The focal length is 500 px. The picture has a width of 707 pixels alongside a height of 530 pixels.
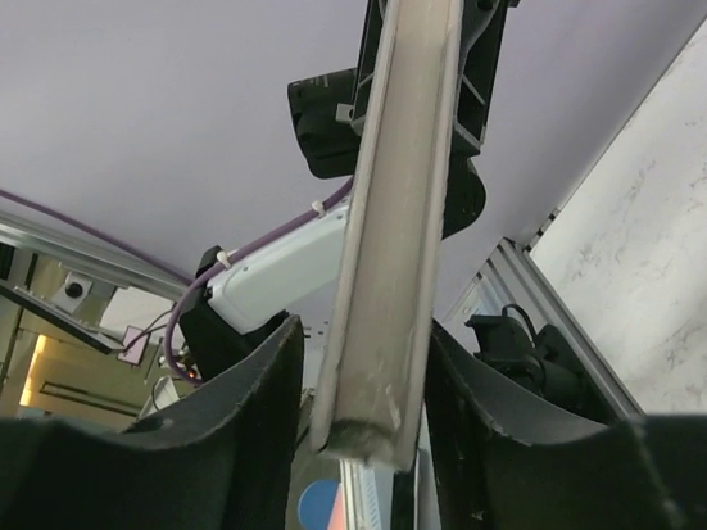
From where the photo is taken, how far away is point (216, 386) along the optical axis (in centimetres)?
9.4

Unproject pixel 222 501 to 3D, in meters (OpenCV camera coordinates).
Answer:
(-0.017, 0.030, 0.064)

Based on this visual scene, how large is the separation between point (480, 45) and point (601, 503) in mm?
246

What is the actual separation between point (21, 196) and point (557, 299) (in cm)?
76.1

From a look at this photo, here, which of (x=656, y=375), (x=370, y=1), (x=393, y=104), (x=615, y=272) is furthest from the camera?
(x=615, y=272)

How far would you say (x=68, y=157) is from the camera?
0.70 metres

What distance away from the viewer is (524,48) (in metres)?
0.66

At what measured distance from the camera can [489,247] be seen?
2.701 feet

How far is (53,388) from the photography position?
394.6 centimetres

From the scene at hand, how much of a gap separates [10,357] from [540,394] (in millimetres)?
4332

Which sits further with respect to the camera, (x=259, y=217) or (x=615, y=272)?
(x=259, y=217)

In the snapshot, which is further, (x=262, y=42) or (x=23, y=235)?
(x=23, y=235)

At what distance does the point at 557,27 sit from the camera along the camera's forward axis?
0.65 m

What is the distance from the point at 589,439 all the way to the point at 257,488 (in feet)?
0.19

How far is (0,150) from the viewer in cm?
68.8

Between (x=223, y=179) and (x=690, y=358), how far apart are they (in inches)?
23.93

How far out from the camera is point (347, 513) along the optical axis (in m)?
0.93

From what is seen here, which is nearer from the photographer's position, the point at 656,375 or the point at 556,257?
the point at 656,375

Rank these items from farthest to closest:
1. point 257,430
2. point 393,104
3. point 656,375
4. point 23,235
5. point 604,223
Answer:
point 23,235 → point 604,223 → point 656,375 → point 393,104 → point 257,430

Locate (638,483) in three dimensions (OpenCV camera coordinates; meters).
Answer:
(0.019, 0.015, 0.034)

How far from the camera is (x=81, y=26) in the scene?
61.5cm

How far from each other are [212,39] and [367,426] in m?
0.64

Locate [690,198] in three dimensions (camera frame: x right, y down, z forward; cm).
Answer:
(35.6, -7.0, 51.3)
